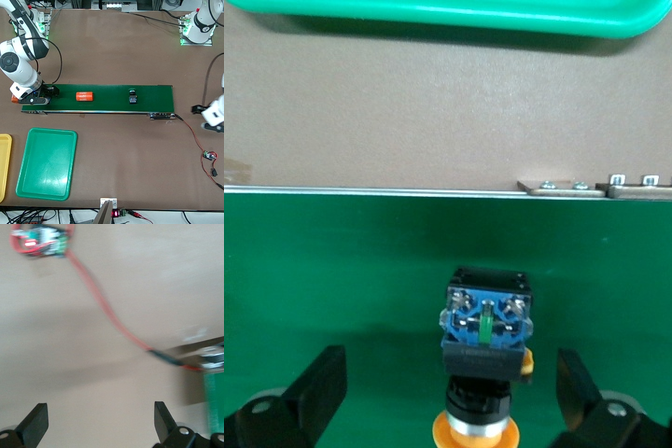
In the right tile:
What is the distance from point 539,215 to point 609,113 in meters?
0.099

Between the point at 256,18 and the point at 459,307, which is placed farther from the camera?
the point at 256,18

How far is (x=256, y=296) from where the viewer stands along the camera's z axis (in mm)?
181

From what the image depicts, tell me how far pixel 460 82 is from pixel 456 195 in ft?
0.302

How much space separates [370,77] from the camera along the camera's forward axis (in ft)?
0.738

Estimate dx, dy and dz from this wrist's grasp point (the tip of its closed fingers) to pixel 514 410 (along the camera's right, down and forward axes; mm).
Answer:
(30, 31, 10)

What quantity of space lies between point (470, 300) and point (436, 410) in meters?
0.081

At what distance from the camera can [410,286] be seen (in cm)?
17.0

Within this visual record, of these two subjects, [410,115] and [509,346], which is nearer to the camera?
[509,346]

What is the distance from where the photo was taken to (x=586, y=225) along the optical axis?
0.504ft

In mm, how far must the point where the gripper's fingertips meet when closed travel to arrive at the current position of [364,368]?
48

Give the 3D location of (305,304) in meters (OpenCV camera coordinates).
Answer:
(-0.068, 0.038, 0.178)

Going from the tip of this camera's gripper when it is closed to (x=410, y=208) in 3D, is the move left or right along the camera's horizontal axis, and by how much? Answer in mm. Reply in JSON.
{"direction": "left", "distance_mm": 19}

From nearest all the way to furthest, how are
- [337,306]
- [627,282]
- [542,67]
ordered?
[627,282], [337,306], [542,67]

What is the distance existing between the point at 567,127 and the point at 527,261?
99mm

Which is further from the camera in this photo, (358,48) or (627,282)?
(358,48)

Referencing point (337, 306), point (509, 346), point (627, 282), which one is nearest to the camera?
point (509, 346)

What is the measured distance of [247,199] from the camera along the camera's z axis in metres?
0.173

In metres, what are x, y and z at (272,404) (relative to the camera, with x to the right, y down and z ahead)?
(-0.052, 0.054, 0.111)

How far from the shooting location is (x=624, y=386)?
6.52 inches

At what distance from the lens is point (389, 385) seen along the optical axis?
180mm

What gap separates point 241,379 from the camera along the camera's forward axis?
0.624 ft

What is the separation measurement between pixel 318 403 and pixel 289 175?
0.161 m

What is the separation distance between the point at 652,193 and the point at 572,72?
3.78 inches

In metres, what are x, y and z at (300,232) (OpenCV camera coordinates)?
(-0.068, 0.004, 0.172)

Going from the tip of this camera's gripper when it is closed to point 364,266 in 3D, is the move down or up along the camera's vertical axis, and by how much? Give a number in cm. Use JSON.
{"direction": "up", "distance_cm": 4.1}

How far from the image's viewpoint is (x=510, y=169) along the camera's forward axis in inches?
8.75
